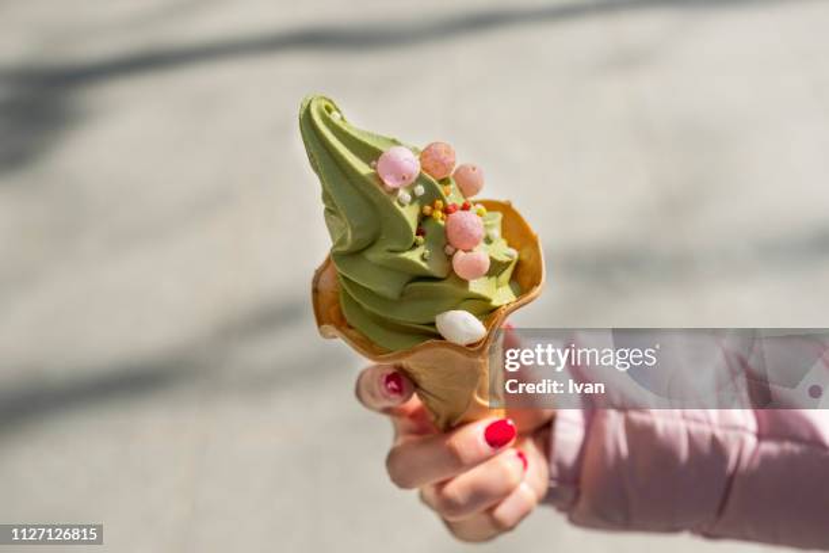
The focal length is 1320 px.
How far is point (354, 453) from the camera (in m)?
0.66
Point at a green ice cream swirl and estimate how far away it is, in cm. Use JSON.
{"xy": [389, 237], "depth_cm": 45.7}
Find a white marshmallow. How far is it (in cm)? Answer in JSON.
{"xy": [459, 327], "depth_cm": 45.1}
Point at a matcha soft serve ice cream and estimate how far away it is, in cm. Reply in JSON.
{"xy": [416, 262], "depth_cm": 45.4}
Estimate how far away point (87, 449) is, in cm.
66.8
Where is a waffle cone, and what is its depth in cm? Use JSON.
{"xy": [442, 358], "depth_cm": 46.9}
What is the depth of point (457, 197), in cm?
46.9
